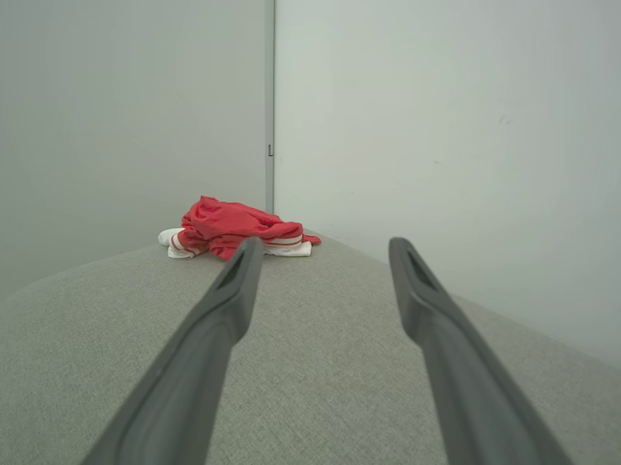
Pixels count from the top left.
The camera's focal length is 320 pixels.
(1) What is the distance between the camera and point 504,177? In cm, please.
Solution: Somewhere near 54.0 centimeters.
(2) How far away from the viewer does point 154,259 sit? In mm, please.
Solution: 505 millimeters or so.
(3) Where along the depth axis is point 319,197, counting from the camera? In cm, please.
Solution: It's roughly 89.5 centimeters from the lens.
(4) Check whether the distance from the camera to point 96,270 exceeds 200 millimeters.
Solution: yes
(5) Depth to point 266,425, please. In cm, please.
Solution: I'd estimate 25.1 centimeters.
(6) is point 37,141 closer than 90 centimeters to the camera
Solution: yes
